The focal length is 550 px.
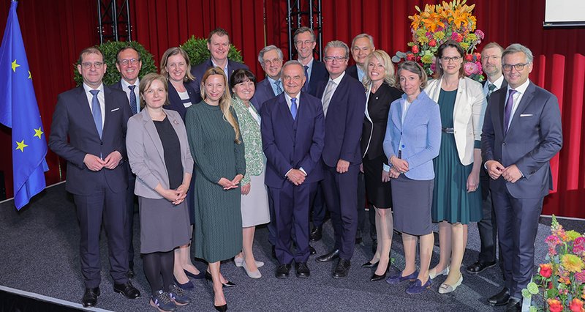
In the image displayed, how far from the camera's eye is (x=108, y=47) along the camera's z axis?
5680 mm

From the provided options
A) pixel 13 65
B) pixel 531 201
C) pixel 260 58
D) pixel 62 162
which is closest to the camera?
pixel 531 201

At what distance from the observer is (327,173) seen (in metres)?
4.00

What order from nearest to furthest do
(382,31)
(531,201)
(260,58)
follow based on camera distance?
(531,201), (260,58), (382,31)

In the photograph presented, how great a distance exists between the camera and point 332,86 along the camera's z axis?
4.01 m

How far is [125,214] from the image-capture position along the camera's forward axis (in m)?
3.73

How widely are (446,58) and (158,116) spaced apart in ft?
6.11

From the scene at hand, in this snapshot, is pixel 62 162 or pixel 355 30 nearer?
pixel 355 30

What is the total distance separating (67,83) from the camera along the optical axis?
798cm

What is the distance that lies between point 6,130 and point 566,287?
6635 millimetres

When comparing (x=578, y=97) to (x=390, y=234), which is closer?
(x=390, y=234)

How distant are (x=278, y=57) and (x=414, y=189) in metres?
1.66

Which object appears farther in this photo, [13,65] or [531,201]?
[13,65]

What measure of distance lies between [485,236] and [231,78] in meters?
2.20

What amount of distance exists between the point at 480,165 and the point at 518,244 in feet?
1.92

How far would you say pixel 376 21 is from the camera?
249 inches

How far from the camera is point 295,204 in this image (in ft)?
12.9

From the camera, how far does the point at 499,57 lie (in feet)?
12.7

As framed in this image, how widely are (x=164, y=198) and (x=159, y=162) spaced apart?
0.22 m

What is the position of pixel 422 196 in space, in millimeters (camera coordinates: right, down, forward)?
(849, 265, 3607)

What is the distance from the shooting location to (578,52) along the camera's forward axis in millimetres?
5234

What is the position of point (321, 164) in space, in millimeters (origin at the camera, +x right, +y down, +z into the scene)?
(208, 60, 3967)

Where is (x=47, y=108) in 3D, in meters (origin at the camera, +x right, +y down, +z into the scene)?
(-3.40, -0.65, 7.65)
